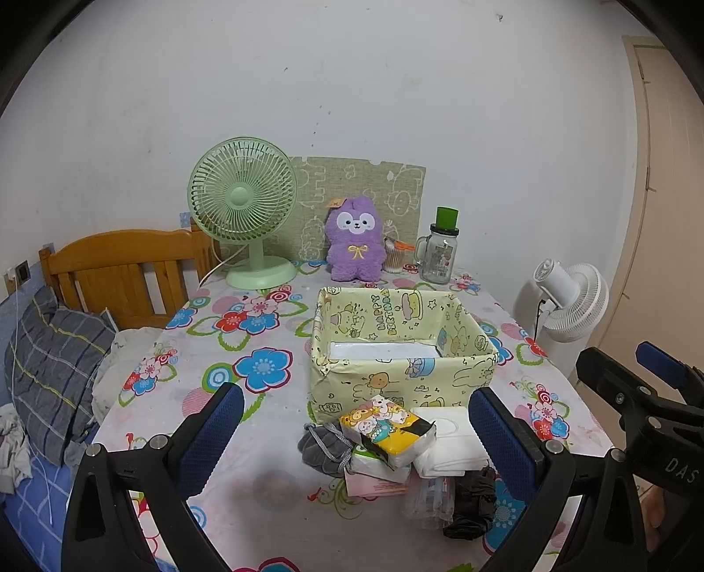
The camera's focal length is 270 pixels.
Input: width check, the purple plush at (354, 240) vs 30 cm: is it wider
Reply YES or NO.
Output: NO
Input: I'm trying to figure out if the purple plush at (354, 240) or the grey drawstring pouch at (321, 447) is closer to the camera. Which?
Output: grey drawstring pouch
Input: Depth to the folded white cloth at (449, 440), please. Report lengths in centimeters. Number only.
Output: 21.1
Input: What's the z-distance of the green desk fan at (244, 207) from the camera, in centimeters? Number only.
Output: 43.6
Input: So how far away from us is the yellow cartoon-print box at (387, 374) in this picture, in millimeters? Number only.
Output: 240
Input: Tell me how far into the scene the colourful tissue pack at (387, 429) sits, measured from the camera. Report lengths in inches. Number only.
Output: 8.0
